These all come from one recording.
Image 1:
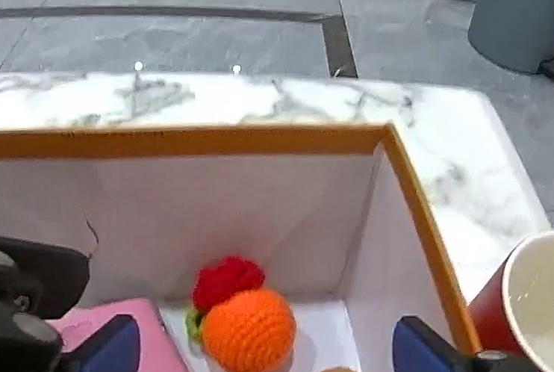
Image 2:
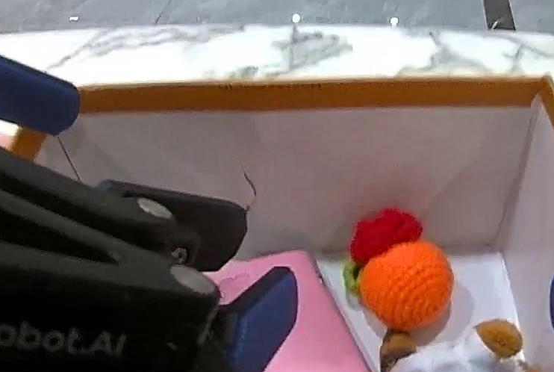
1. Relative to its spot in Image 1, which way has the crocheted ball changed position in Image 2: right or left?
Right.
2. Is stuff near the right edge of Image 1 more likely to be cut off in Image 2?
Yes.
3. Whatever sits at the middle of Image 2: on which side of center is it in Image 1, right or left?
Left.
